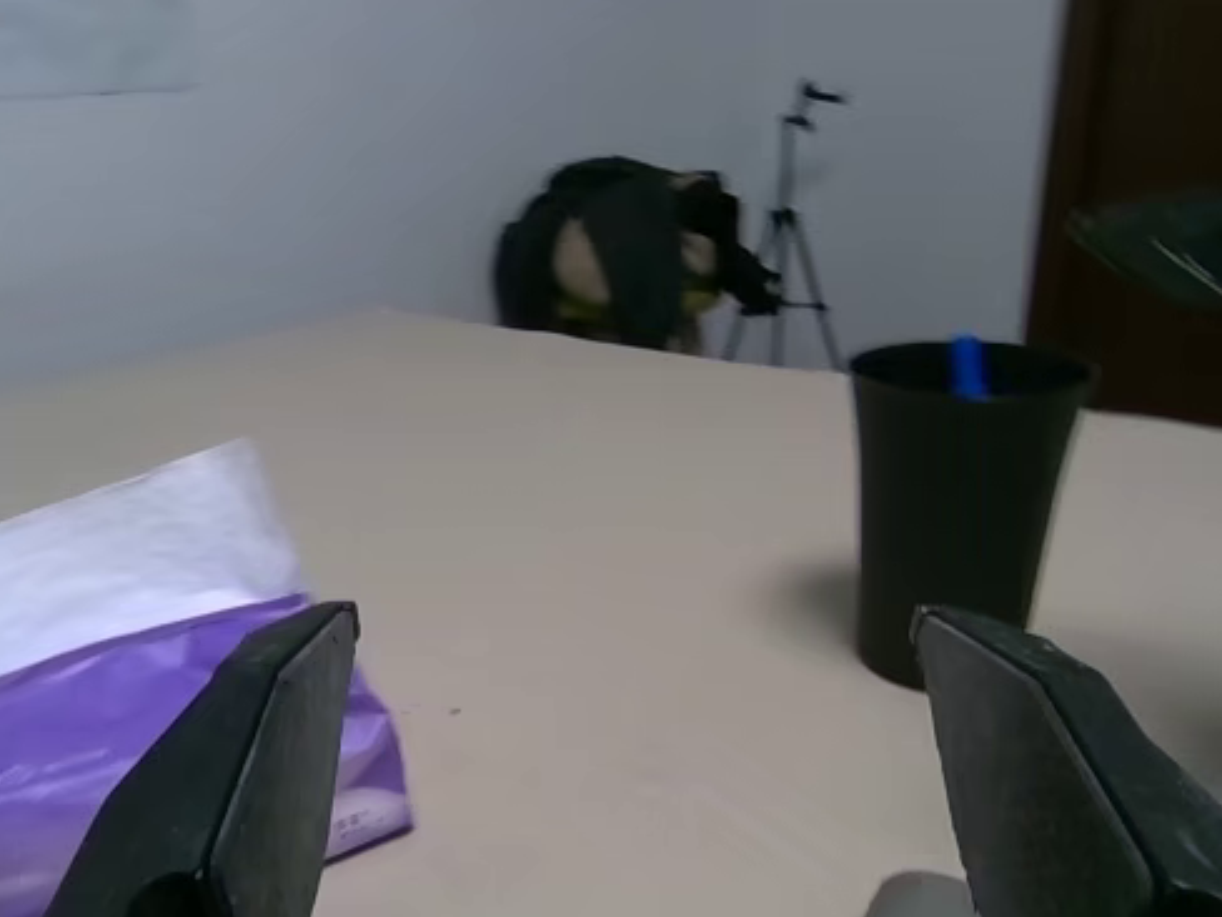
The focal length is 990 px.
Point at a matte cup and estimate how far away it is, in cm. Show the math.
Pixel: (960, 509)
Edges: (859, 514), (1051, 509)
Apparent size = √((1051 − 859)² + (514 − 509)²) = 192 px
Actual size ≈ 6.7 cm
Distance = focal length × actual size / apparent size = 990 × 6.7 / 192 = 34.5 cm
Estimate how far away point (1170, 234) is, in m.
0.25
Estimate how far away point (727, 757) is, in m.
0.34
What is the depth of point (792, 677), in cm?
38.4
